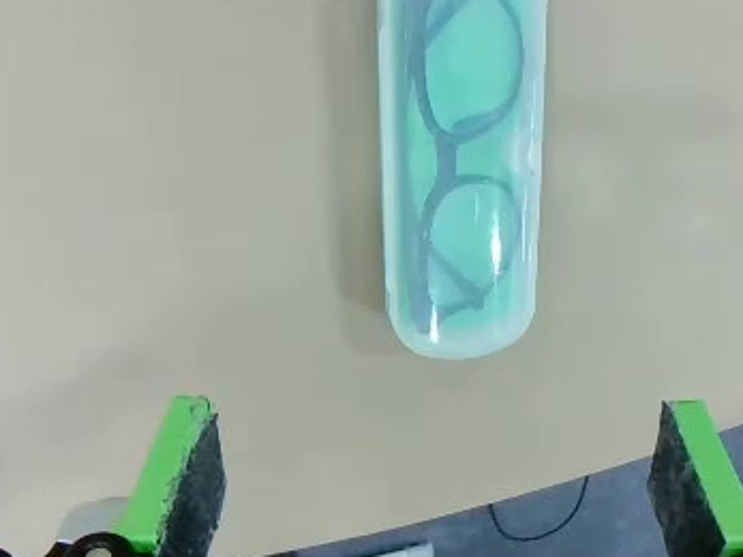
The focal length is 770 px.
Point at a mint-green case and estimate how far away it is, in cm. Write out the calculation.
Location: (459, 151)
Opposite edges: (380, 151), (542, 151)
Span in the image = 542 − 380 = 162 px
Real span ≈ 6.4 cm
Distance = focal length × real span / span in the image = 770 × 6.4 / 162 = 30.4 cm
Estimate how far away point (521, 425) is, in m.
0.370
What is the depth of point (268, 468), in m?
0.340
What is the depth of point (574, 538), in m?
1.472
